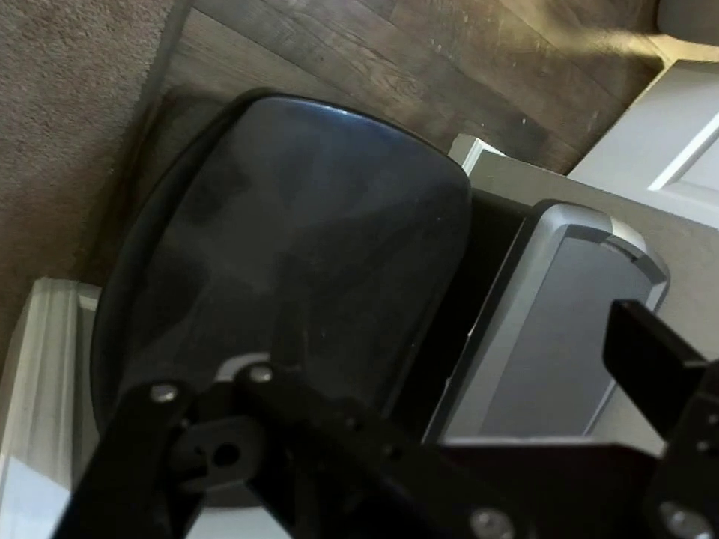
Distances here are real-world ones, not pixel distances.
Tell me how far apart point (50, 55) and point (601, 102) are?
1165 millimetres

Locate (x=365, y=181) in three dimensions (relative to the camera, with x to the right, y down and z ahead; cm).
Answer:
(0.5, -7.5, 47.0)

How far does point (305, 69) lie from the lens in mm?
992

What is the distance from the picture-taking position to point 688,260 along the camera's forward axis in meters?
0.723

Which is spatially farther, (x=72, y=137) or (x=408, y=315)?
(x=72, y=137)

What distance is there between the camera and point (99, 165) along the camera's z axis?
90.0 centimetres

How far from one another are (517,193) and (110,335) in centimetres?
77.6

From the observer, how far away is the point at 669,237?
751mm

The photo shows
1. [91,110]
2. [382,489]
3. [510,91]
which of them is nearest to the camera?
[382,489]

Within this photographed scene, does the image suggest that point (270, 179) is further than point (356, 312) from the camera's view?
No

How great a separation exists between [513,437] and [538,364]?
0.304 ft

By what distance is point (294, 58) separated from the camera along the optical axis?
977 mm

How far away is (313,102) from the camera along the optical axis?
43.3 centimetres

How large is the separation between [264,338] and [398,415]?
24.4cm

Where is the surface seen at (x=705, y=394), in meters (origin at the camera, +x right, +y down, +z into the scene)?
(0.064, 0.023, 0.102)

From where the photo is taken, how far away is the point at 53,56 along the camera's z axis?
0.819 metres

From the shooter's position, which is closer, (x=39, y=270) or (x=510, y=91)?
(x=39, y=270)

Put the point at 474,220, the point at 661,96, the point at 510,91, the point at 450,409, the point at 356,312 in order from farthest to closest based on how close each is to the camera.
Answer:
1. the point at 661,96
2. the point at 510,91
3. the point at 474,220
4. the point at 450,409
5. the point at 356,312

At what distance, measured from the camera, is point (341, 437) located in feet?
0.291

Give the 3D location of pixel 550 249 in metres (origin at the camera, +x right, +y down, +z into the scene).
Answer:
(0.199, -0.021, 0.574)

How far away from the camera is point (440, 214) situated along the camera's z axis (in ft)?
1.701

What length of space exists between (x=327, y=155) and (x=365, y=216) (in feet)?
0.211

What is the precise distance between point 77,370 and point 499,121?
960mm
